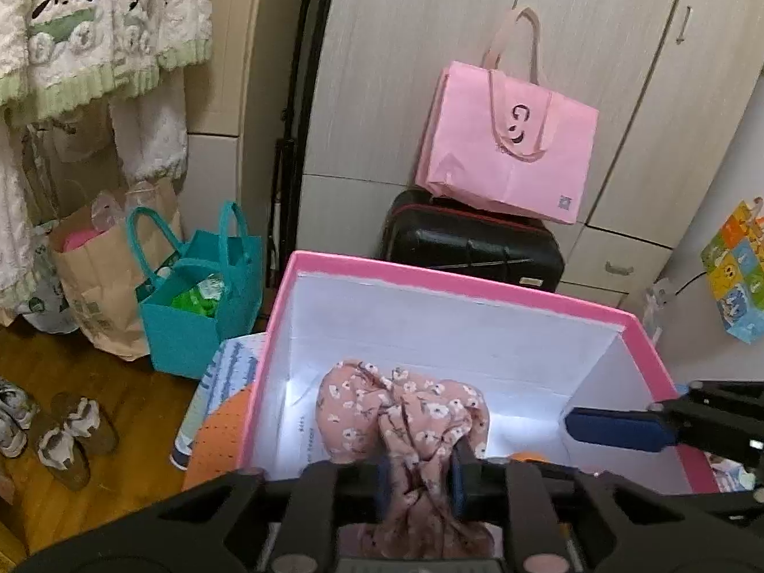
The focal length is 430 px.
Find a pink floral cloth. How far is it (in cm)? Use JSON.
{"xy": [398, 411], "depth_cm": 14.8}
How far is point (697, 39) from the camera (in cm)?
65.0
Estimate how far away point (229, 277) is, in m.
0.782
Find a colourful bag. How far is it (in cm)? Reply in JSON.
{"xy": [183, 340], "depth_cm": 74.3}
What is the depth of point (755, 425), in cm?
13.6
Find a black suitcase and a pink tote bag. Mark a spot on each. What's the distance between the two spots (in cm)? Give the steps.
Black suitcase: at (427, 231), depth ≈ 77.0 cm
Pink tote bag: at (506, 145), depth ≈ 73.8 cm
Gap across the image ≈ 22.4 cm
Depth gap = 77.0 - 73.8 = 3.2 cm
Distance = sqrt(gap across the image^2 + depth gap^2) = sqrt(22.4^2 + 3.2^2) = 22.6 cm
